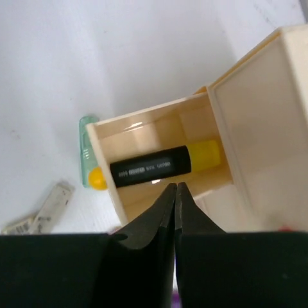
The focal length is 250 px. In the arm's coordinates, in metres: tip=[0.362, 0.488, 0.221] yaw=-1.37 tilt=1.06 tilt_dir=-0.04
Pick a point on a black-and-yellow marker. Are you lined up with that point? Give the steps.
Black-and-yellow marker: pixel (156, 168)
Spot straight below the gripper: (140, 189)
Gap right in the image ≈ 0.011 m
Gap up in the image ≈ 0.019 m
Image right, in the arm's axes = (cos(yaw), sin(yaw)) = (cos(-1.37), sin(-1.37)) = (0.199, -0.980)
Image up, in the arm's axes = (-sin(yaw), cos(yaw)) = (0.980, 0.199)
Move = gap right × image right + gap up × image up = 0.011 × (0.199, -0.980) + 0.019 × (0.980, 0.199) = (0.021, -0.007) m
Goal = tip + move = (0.362, 0.488) + (0.021, -0.007) = (0.383, 0.481) m
Distance to move = √(0.021² + (-0.007)²) = 0.022 m
Lined up (within 0.02 m)? 0.022 ≥ 0.02, so no
